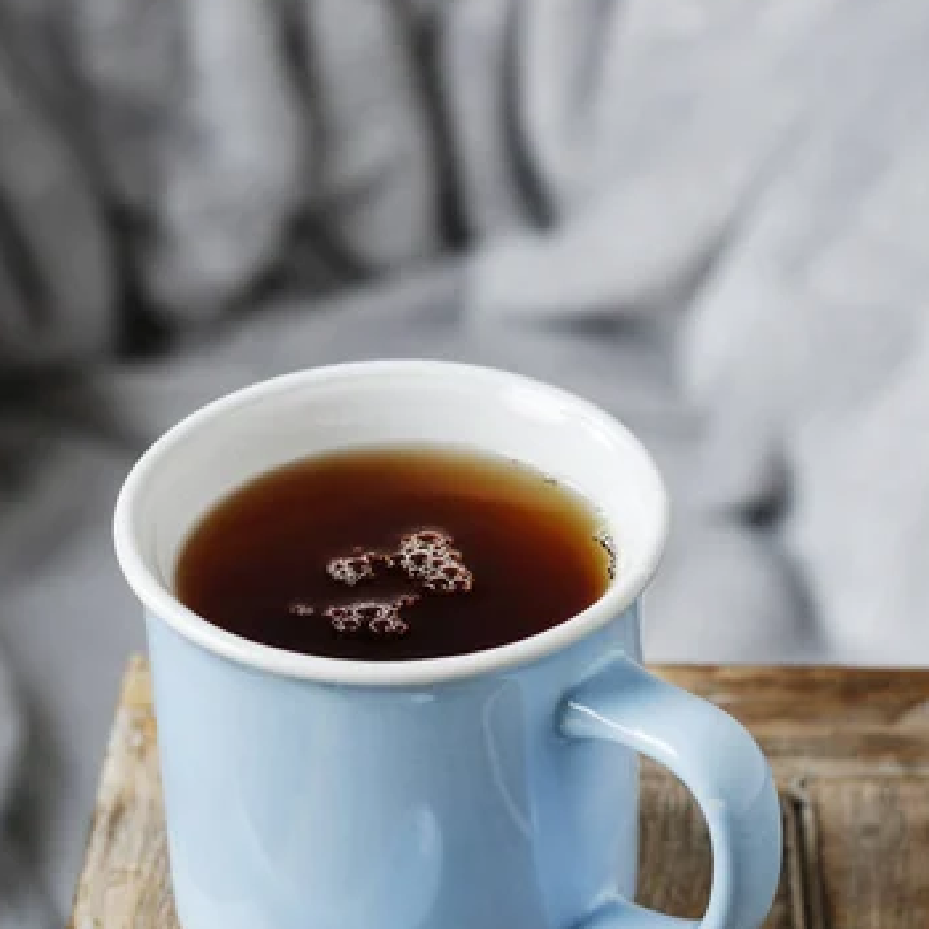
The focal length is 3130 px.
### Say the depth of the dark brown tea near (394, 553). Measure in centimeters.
51.5

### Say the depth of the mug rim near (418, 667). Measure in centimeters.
46.1

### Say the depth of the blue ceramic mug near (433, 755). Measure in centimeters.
47.2

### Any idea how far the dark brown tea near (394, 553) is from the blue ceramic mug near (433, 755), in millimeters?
53

